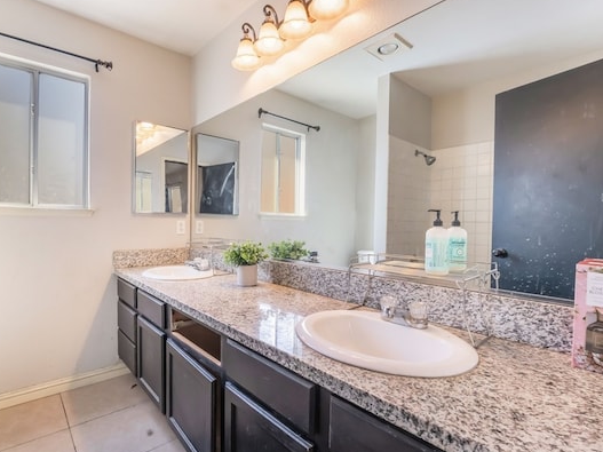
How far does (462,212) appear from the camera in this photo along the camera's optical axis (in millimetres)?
1094

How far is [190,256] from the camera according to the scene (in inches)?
95.4

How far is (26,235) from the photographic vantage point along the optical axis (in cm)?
173

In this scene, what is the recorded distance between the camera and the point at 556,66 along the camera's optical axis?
36.5 inches

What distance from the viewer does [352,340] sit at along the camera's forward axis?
108 cm

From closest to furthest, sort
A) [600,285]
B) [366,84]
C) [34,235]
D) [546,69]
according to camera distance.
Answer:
[600,285]
[546,69]
[366,84]
[34,235]

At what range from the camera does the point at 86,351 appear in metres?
1.97

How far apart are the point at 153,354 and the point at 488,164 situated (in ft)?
5.50

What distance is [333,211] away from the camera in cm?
155

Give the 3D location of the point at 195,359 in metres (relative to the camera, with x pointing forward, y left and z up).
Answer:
(1.21, 0.43, -0.54)

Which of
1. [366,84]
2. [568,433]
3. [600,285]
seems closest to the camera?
[568,433]

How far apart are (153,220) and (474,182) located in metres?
2.05

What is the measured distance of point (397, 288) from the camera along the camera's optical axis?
3.91ft

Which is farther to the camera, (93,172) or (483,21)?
(93,172)

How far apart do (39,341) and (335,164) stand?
6.84 ft

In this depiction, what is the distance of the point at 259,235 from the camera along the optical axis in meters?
1.95

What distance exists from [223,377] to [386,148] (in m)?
1.08

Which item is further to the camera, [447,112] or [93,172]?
[93,172]

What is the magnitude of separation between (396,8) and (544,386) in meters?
1.28

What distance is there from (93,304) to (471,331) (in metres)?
2.19

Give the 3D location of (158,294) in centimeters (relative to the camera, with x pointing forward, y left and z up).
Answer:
(146, 70, -34)

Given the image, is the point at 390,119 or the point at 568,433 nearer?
the point at 568,433

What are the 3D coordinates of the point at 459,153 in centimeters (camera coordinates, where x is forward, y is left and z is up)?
(110, -52, 24)
